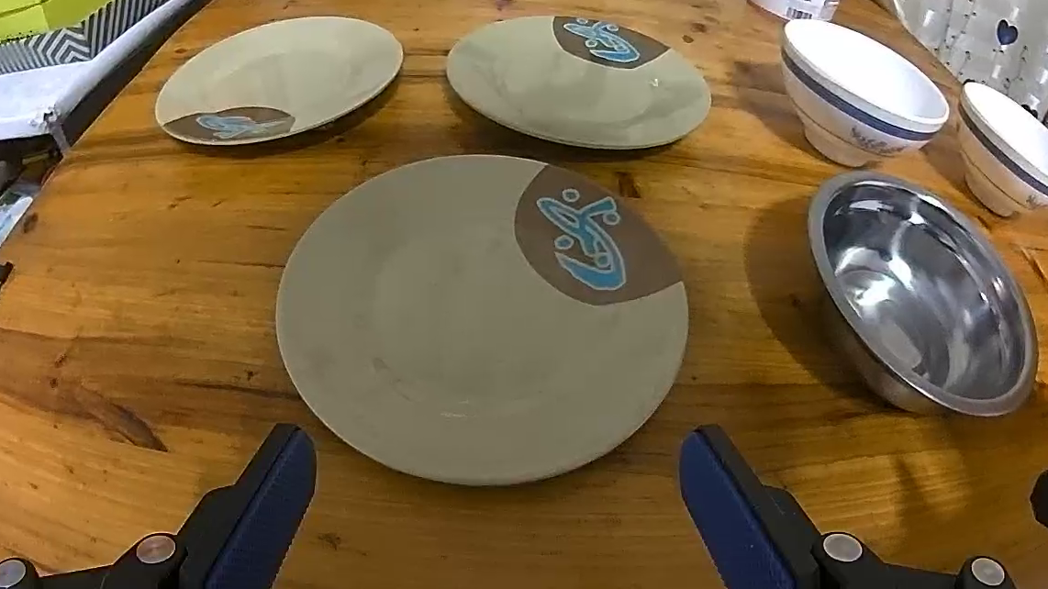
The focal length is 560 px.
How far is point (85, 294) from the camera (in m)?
0.211
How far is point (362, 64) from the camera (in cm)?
30.8
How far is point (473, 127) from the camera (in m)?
0.290
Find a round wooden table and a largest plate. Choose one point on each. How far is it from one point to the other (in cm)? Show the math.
Round wooden table: pixel (149, 311), depth ≈ 20.7 cm
Largest plate: pixel (484, 320), depth ≈ 20.6 cm
Offset in the image plane ≈ 14.2 cm
Depth offset = 20.7 - 20.6 = 0.1 cm
Distance = √(offset in the image plane² + depth offset²) = √(14.2² + 0.1²) = 14.2 cm
